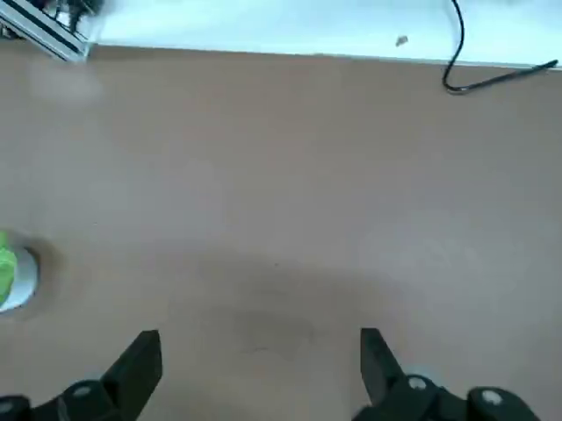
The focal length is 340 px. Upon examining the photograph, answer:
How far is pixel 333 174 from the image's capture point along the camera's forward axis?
0.457 meters

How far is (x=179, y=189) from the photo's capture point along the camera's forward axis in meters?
0.514

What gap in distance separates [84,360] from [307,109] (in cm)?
50.1

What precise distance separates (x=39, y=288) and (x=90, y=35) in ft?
1.491

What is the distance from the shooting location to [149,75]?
56.3 cm

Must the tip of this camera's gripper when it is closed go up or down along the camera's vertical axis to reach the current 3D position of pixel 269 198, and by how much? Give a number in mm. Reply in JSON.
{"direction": "up", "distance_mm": 73}

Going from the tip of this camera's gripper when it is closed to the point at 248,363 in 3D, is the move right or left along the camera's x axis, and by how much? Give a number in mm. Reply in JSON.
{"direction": "left", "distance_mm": 35}

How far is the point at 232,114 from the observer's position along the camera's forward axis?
512 mm

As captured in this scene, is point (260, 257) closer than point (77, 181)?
Yes

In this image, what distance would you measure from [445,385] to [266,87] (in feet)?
1.488

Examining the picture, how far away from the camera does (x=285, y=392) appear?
429 millimetres

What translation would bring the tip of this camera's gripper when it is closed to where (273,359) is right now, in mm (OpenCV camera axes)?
(-3, 137, 284)

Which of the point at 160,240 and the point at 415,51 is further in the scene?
the point at 160,240

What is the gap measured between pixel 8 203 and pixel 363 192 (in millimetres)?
612

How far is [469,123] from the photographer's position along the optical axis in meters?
0.422

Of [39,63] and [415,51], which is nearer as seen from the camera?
[415,51]

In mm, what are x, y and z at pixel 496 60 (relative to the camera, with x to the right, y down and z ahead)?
(269, -190, 423)

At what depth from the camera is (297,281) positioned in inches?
17.61

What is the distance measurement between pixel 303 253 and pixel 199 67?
0.339 meters

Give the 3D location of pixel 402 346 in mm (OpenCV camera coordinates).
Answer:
(143, 161, 402)

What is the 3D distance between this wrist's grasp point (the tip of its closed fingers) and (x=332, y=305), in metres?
0.292

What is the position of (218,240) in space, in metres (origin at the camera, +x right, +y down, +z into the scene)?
(-0.091, 0.041, 0.485)

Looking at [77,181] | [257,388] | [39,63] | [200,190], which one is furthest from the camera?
[39,63]

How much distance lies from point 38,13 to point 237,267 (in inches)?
20.36

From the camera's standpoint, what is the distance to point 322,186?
18.06 inches

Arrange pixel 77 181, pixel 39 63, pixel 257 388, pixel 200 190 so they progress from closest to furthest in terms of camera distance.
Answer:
pixel 257 388
pixel 200 190
pixel 77 181
pixel 39 63

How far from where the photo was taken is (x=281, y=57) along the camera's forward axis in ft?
1.659
